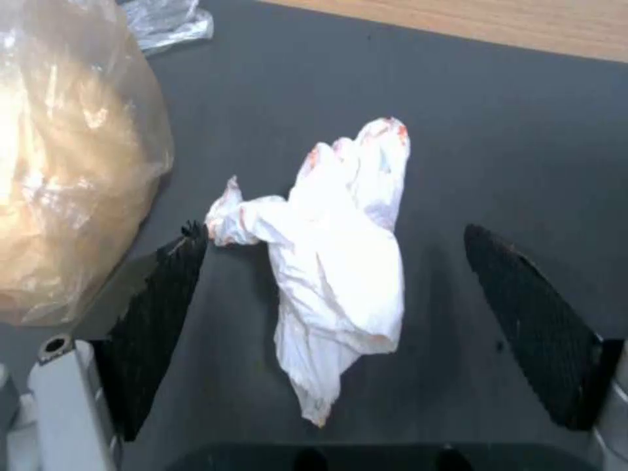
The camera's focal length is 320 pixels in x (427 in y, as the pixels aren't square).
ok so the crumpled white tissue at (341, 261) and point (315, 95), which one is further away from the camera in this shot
point (315, 95)
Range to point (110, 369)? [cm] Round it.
7 cm
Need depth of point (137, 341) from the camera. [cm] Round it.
8 cm
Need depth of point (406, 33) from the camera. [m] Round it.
0.20 m
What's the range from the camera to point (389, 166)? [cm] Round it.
11 cm
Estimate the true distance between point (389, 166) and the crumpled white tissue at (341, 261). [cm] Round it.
3 cm
